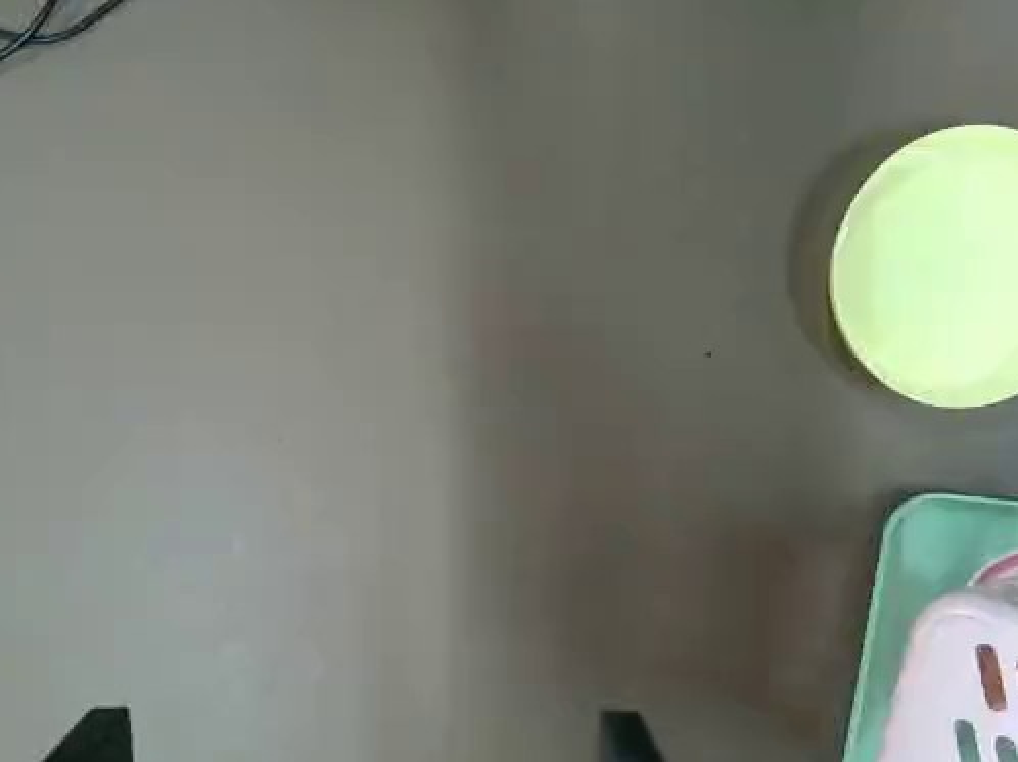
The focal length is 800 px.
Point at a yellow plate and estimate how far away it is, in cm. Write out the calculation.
Pixel: (947, 260)
Opposite edges: (946, 129), (946, 405)
Size in the image = 405 − 129 = 276 px
True size ≈ 18.3 cm
Depth = focal length × true size ÷ size in the image = 800 × 18.3 ÷ 276 = 53.0 cm
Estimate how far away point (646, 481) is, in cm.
55.5
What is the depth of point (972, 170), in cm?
52.9
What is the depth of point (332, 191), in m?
0.531
